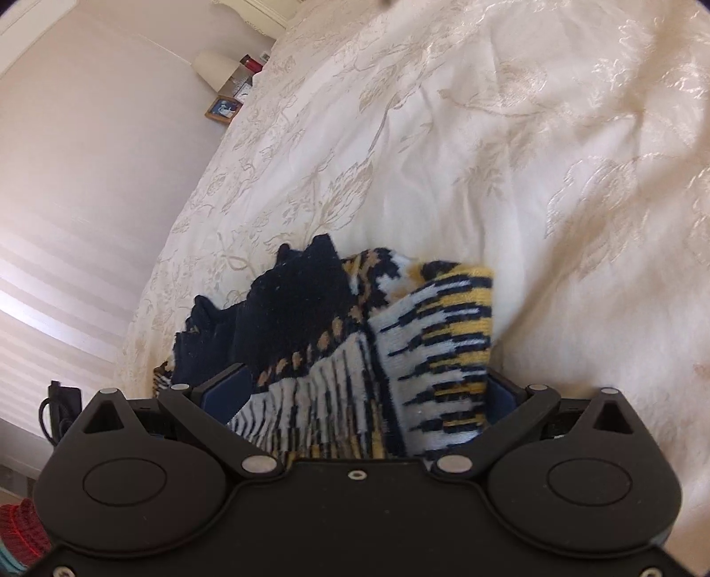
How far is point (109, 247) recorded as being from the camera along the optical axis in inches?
46.19

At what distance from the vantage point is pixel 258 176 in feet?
1.456

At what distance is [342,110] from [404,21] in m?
0.193

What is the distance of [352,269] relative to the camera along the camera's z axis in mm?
195

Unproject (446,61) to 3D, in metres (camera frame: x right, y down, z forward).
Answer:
(0.068, -0.180, 0.204)

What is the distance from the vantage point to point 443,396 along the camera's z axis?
0.122 m

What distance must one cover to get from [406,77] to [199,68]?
177.8 centimetres

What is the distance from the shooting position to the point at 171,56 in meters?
1.342

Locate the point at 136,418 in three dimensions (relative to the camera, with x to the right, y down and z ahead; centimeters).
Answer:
(-5.6, 3.1, 6.5)

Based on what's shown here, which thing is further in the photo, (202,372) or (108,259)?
(108,259)

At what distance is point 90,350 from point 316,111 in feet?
4.612

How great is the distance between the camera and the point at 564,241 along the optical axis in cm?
11.2

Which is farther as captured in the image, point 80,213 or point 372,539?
point 80,213

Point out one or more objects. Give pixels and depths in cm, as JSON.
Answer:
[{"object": "sweater", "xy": [337, 337], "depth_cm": 17.0}]

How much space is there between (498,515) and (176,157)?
72.56 inches

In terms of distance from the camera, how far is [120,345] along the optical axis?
46.56 inches

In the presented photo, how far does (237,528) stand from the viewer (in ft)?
0.131

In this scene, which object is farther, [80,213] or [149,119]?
[149,119]
